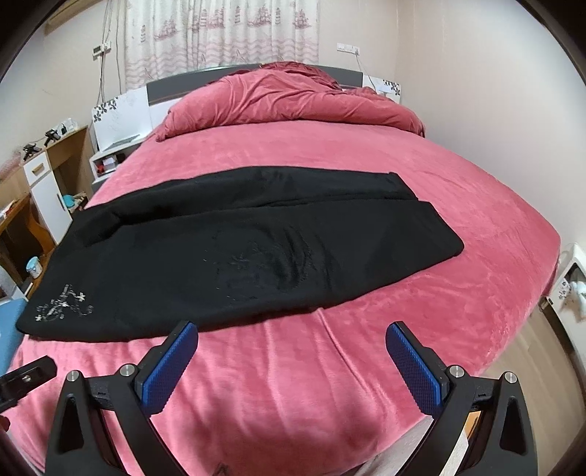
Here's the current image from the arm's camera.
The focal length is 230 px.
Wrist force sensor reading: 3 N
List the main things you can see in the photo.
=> There is a bed with a pink cover, a pair of black pants, a bunched pink-red duvet, patterned curtains, a desk and a white chair.
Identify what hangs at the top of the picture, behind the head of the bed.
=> It is a pale curtain with a pattern on it.
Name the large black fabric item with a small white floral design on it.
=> It is a pair of black pants.
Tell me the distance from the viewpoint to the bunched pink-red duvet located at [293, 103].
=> Roughly 99.5 centimeters
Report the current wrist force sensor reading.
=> 3 N
